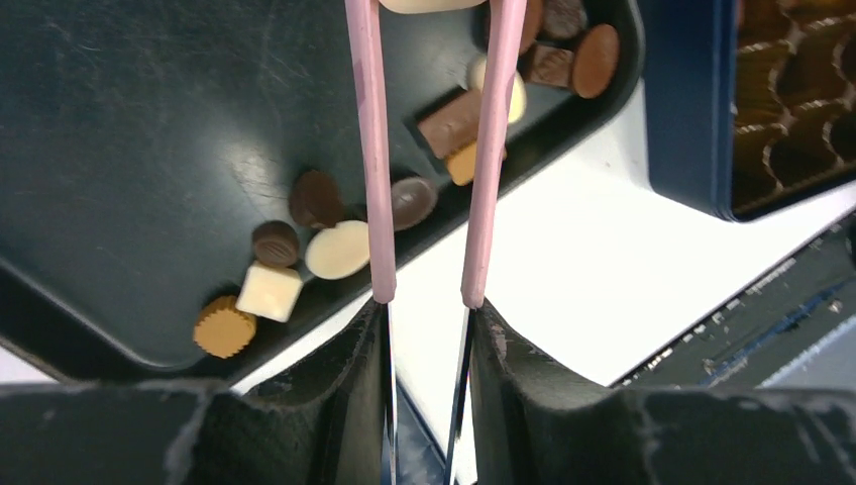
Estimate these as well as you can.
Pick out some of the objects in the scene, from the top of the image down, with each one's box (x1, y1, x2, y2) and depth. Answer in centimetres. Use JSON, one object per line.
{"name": "black tray", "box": [0, 0, 643, 381], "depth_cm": 20.3}
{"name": "dark blue box", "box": [639, 0, 856, 221], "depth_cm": 22.6}
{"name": "dark brown round chocolate", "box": [570, 24, 620, 99], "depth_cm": 22.8}
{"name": "brown rectangular chocolate", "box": [522, 43, 573, 89], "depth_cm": 22.2}
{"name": "brown rectangular chocolate", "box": [418, 90, 482, 159], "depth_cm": 22.2}
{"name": "dark brown round chocolate", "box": [289, 170, 345, 229], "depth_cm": 21.4}
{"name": "dark brown round chocolate", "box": [391, 176, 438, 231], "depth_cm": 23.0}
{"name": "dark brown round chocolate", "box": [252, 220, 300, 268], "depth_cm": 22.3}
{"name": "white square chocolate", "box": [235, 262, 303, 322], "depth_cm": 23.0}
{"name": "round caramel chocolate", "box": [194, 296, 256, 359], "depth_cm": 22.9}

